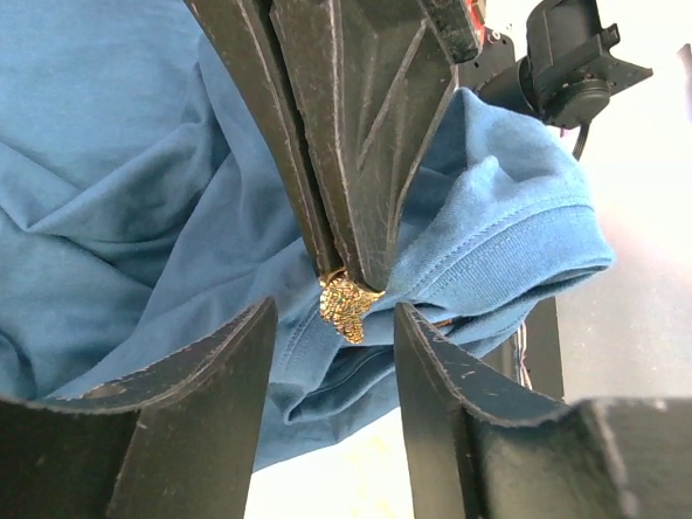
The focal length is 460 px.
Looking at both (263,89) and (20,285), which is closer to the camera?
(263,89)

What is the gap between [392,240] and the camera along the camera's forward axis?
138 millimetres

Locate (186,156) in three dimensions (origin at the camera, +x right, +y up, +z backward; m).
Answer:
(-0.091, 0.059, -0.260)

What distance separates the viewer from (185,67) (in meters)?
0.313

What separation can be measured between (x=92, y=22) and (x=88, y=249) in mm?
151

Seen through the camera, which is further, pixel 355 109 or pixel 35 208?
pixel 35 208

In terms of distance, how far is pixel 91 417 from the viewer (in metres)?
0.048

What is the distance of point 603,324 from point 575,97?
0.825 feet

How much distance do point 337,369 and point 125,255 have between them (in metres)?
0.142

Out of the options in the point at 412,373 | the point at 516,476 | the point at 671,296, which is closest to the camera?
the point at 516,476

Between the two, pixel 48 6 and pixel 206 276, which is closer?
pixel 206 276

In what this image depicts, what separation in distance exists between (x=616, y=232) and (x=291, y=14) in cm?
50.9

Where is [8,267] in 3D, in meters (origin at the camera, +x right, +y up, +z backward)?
(-0.178, -0.004, -0.241)

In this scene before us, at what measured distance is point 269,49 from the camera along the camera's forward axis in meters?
0.110

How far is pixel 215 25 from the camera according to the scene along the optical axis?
11.1 centimetres

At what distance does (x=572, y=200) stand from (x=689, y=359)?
0.511 meters

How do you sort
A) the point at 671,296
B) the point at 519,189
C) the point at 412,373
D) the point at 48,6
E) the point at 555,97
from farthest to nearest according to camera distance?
the point at 671,296, the point at 555,97, the point at 48,6, the point at 519,189, the point at 412,373

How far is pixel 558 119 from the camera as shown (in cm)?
34.9

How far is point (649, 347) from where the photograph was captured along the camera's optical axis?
1.608 ft

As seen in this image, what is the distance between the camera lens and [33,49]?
274mm

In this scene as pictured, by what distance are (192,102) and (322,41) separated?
0.612 feet

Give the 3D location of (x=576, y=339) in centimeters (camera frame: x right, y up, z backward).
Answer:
(22.5, -7.8, -44.1)

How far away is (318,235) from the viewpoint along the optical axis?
0.126 metres
